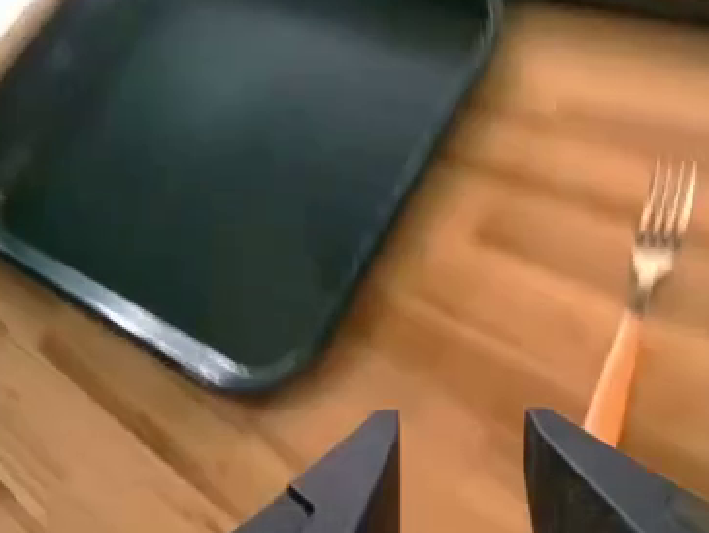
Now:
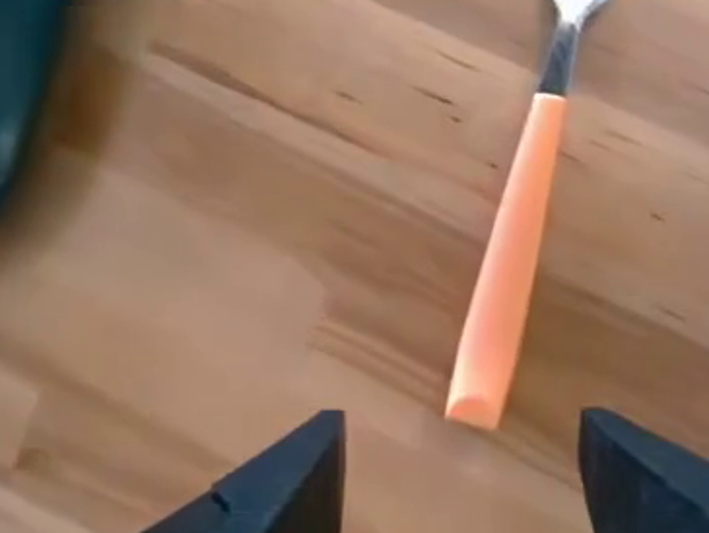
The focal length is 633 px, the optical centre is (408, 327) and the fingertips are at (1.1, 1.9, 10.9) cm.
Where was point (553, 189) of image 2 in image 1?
[636, 370]
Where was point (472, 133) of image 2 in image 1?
[589, 344]
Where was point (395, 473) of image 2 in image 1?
out of view
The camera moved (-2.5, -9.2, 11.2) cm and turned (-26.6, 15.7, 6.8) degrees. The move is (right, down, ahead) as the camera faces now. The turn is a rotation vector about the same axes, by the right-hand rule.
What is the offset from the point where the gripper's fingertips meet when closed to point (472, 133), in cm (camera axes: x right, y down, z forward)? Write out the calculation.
Match in image 1: (589, 344)
Lens distortion: small
With the camera's turn undone = (589, 344) rotated by (26.6, -15.7, -6.8) degrees = (400, 22)
Parallax in y = 22 - 133 = -111 px
Pixels from centre = 22 - 327 = -305 px
Depth = (focal length · move down - pixels from centre · move ahead) / parallax = (633 · (-9.2) - (-305) · 11.2) / (-111) = (-5823.6 - (-3416)) / (-111) = -2407.6 / (-111) = 21.7 cm
Right of the camera = (x - centre x) · depth / focal length = (472 - 408) · 21.7 / 633 = 2.2 cm
Down from the camera = (y - centre y) · depth / focal length = (133 - 327) · 21.7 / 633 = -6.7 cm
From the fingertips = (right, down, depth) - fingertips = (2.2, -6.7, 21.7) - (1.1, 1.9, 10.9) = (1.1, -8.6, 10.8) cm
Between the fingers? no
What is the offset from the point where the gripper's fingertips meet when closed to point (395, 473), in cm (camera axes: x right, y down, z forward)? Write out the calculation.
Match in image 1: out of view, so can't triangulate
Depth ≈ 22.9 cm
Right of the camera = (x - centre x) · depth / focal length = (395 - 408) · 22.9 / 633 = -0.5 cm
Down from the camera = (y - centre y) · depth / focal length = (473 - 327) · 22.9 / 633 = 5.3 cm
From the fingertips = (right, down, depth) - fingertips = (-0.5, 5.3, 22.9) - (1.1, 1.9, 10.9) = (-1.6, 3.4, 12.0) cm
Between the fingers? no
